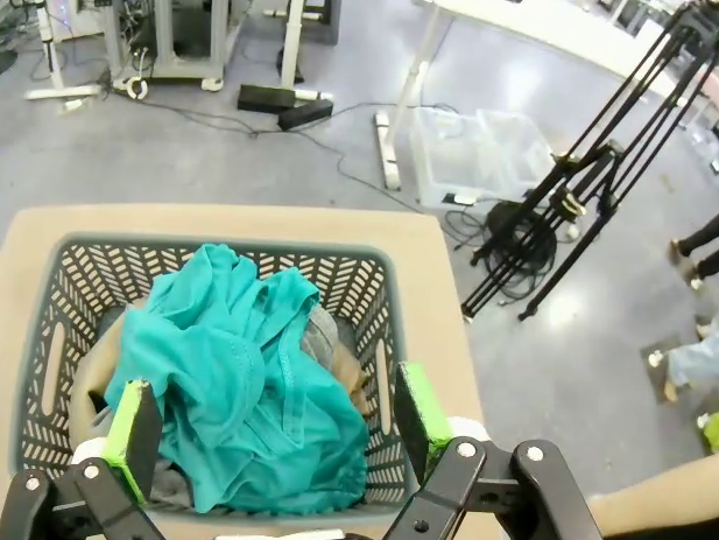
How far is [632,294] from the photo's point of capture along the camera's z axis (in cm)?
178.7

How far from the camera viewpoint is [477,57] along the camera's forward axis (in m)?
2.736

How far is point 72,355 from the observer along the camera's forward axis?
0.325 metres

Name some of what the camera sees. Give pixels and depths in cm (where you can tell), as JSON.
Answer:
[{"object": "teal tee", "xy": [245, 384], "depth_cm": 20.1}, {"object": "clear bin", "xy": [478, 156]}]

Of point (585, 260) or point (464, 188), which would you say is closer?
point (464, 188)

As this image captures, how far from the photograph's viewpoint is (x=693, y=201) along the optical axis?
2471 millimetres

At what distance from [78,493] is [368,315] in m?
0.333

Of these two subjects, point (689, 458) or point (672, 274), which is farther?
point (672, 274)

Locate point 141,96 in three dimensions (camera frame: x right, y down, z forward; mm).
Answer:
(-1052, -841, 1738)

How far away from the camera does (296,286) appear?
0.297m

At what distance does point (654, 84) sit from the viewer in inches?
47.81

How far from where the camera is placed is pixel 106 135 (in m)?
1.614

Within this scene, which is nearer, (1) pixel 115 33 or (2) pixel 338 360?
(2) pixel 338 360

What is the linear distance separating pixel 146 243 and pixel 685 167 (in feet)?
12.680

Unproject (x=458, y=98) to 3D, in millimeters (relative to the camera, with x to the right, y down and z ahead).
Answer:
(590, -1024, 2343)

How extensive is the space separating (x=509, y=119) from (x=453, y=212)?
71.9cm

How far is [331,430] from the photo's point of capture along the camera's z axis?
28.5 centimetres

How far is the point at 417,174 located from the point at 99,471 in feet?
6.001
